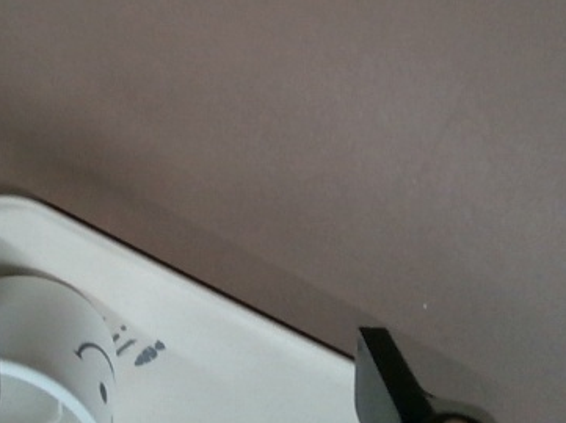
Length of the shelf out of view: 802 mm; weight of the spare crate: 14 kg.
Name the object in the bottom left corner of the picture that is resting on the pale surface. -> A white cup
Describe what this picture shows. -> A white cup with a simple face drawn on it sits on a pale tray with dark printed marks, on a plain brownish surface, with part of a dark gripper at the bottom edge.
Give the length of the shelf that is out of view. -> 802 mm
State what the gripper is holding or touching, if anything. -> The gripper doesn't appear to be holding anything, though only a small part of it is visible at the bottom edge.
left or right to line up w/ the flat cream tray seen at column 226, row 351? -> Easy: right.
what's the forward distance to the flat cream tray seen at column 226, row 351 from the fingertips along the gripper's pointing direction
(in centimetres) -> I'd say 12.2cm.
